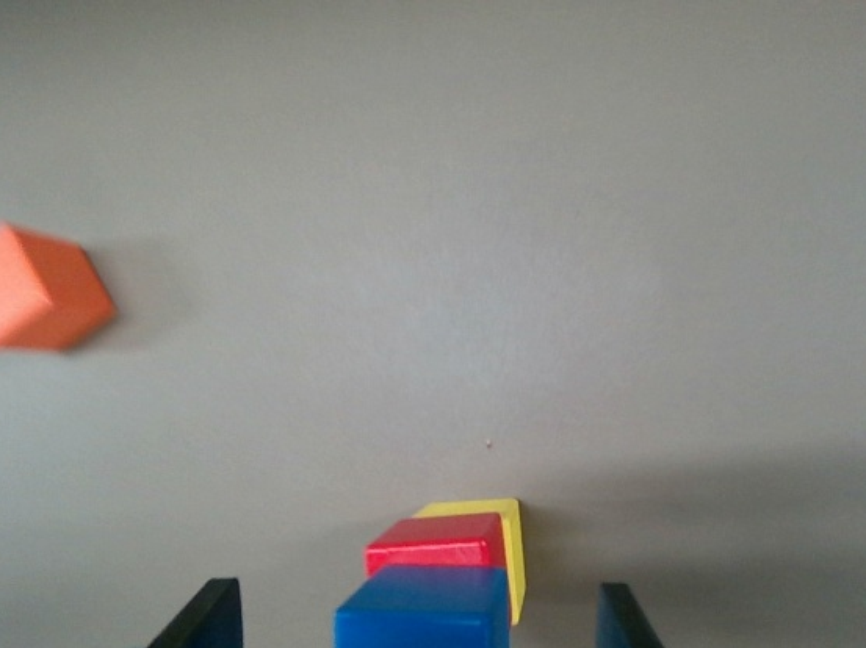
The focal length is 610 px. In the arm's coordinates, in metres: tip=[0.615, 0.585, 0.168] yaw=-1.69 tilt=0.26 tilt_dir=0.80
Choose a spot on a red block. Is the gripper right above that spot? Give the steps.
Red block: pixel (467, 539)
Where the gripper would land: (477, 538)
Error right in the image ≈ -0.004 m
Error up in the image ≈ 0.001 m
Image right, in the arm's axes = (cos(yaw), sin(yaw)) = (cos(-1.69), sin(-1.69)) = (-0.119, -0.993)
Image up, in the arm's axes = (-sin(yaw), cos(yaw)) = (0.993, -0.119)
Move = error right × image right + error up × image up = -0.004 × (-0.119, -0.993) + 0.001 × (0.993, -0.119) = (0.001, 0.004) m
Goal = tip + move = (0.615, 0.585) + (0.001, 0.004) = (0.616, 0.589) m
Length of the move = √(0.001² + 0.004²) = 0.004 m
Lined up (within 0.02 m)? 0.004 < 0.02, so yes
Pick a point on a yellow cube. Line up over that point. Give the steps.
Yellow cube: pixel (509, 520)
Where the gripper would land: (477, 538)
Error right in the image ≈ 0.005 m
Error up in the image ≈ -0.003 m
Image right, in the arm's axes = (cos(yaw), sin(yaw)) = (cos(-1.69), sin(-1.69)) = (-0.119, -0.993)
Image up, in the arm's axes = (-sin(yaw), cos(yaw)) = (0.993, -0.119)
Move = error right × image right + error up × image up = 0.005 × (-0.119, -0.993) + (-0.003) × (0.993, -0.119) = (-0.004, -0.005) m
Goal = tip + move = (0.615, 0.585) + (-0.004, -0.005) = (0.611, 0.580) m
Length of the move = √((-0.004)² + (-0.005)²) = 0.006 m
Lined up to begin with (within 0.02 m)? 0.006 < 0.02, so yes
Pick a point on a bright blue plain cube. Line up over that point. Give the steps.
Bright blue plain cube: pixel (422, 637)
Where the gripper would land: (477, 538)
Error right in the image ≈ -0.008 m
Error up in the image ≈ -0.019 m
Image right, in the arm's axes = (cos(yaw), sin(yaw)) = (cos(-1.69), sin(-1.69)) = (-0.119, -0.993)
Image up, in the arm's axes = (-sin(yaw), cos(yaw)) = (0.993, -0.119)
Move = error right × image right + error up × image up = -0.008 × (-0.119, -0.993) + (-0.019) × (0.993, -0.119) = (-0.018, 0.010) m
Goal = tip + move = (0.615, 0.585) + (-0.018, 0.010) = (0.597, 0.595) m
Length of the move = √((-0.018)² + 0.010²) = 0.021 m
Lined up to begin with (within 0.02 m)? 0.021 ≥ 0.02, so no
